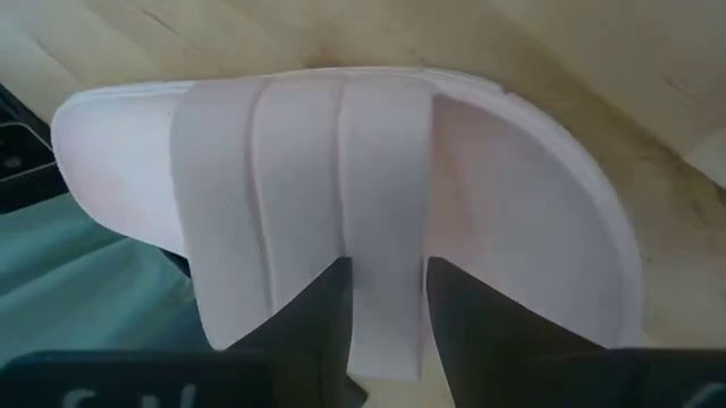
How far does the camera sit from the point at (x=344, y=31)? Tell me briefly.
12.7 cm, roughly.
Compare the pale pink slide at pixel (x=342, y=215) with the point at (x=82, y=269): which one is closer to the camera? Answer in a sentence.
The pale pink slide at pixel (x=342, y=215) is the nearer one.
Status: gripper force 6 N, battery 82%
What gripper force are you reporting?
6 N
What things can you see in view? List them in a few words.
Pale pink slide, wooden surface, teal fabric, black gripper fingers
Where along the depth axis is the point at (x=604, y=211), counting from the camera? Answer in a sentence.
The depth is 10.8 cm.
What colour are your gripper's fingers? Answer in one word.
Black
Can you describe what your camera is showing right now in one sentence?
A pale pink slide with a ribbed strap lies on a light wooden surface in front of two black gripper fingers, with teal fabric at the left.
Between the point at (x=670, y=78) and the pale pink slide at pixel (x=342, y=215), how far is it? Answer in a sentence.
I get 9.7 cm.
